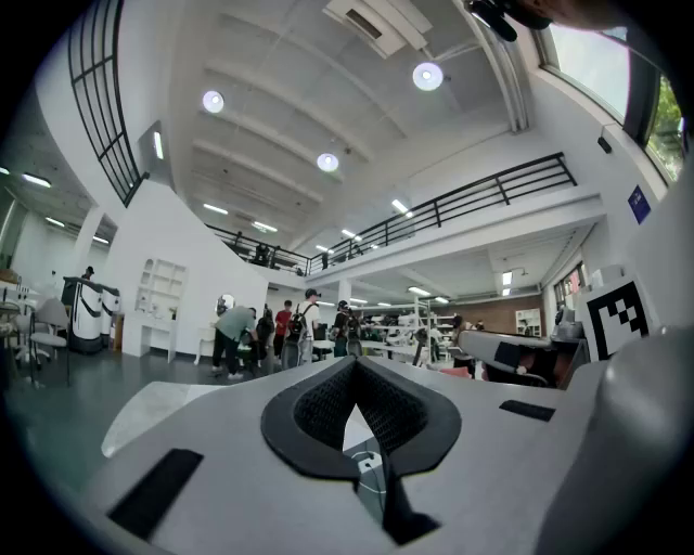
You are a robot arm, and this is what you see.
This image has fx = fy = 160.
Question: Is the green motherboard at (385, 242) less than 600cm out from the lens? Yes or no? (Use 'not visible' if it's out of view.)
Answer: not visible

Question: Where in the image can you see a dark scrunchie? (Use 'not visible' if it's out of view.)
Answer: not visible

